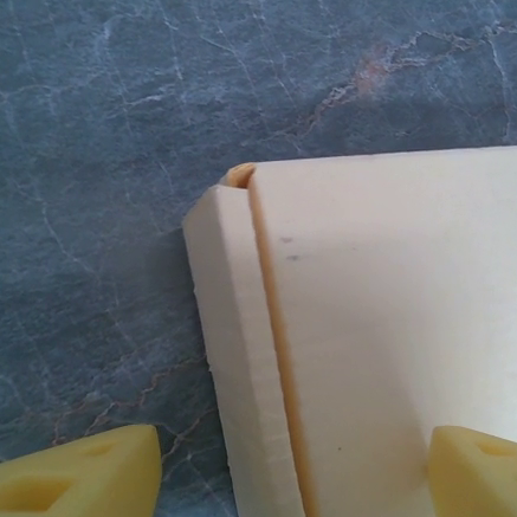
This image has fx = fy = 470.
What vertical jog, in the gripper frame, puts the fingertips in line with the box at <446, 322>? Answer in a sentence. Looking through the wrist camera, the vertical separation between the gripper's forward line and the box at <446, 322> is 1.8 centimeters up.
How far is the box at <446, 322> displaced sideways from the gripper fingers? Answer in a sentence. Centering the tool tip on the box at <446, 322> calls for a sideways translation of 3.4 centimeters to the right.
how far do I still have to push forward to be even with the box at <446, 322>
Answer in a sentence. Along the gripper's pointing direction, the box at <446, 322> lies ahead of the fingertips by 1.9 centimeters.
